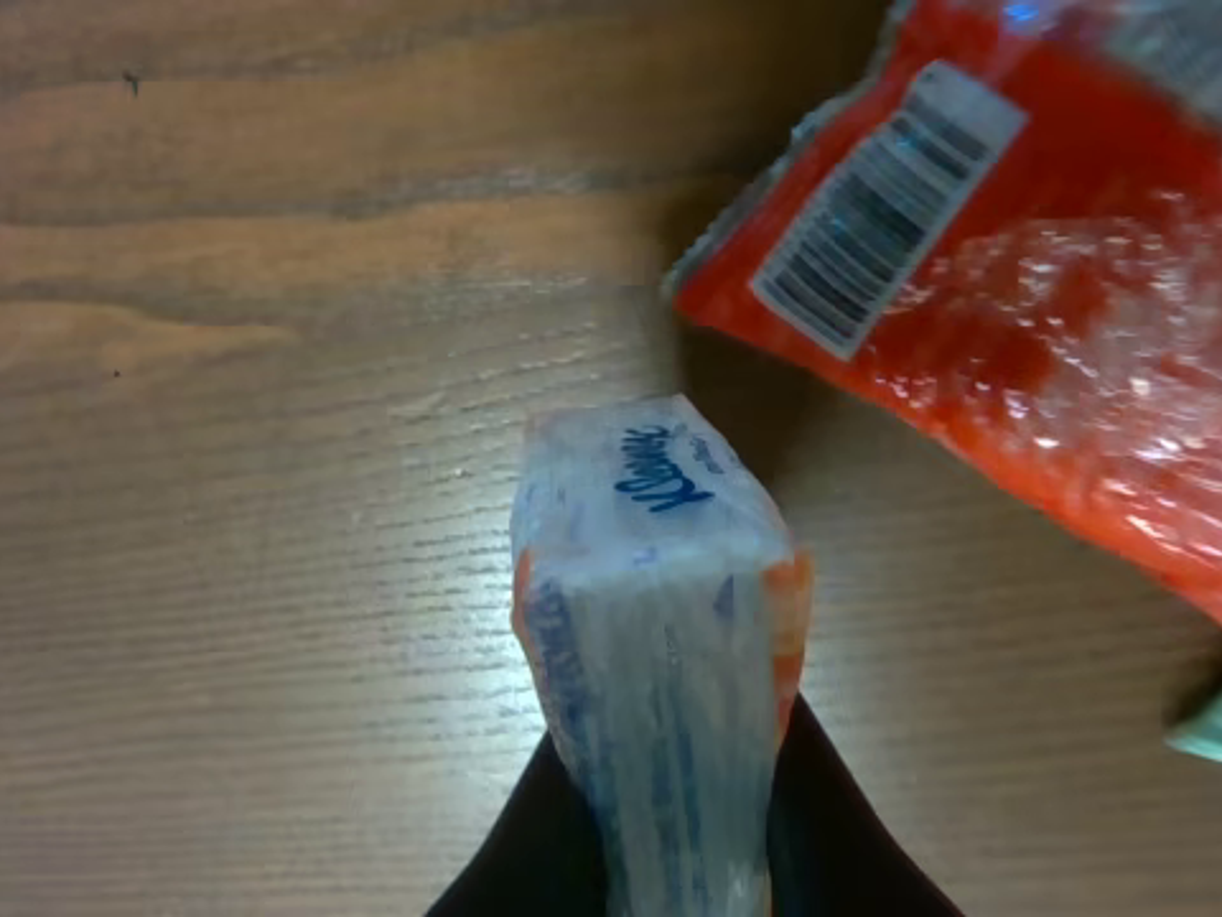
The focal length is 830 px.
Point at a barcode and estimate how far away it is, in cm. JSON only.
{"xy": [879, 215], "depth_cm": 12.2}
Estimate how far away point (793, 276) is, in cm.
13.2
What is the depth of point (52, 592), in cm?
18.6
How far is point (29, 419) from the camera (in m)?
0.17
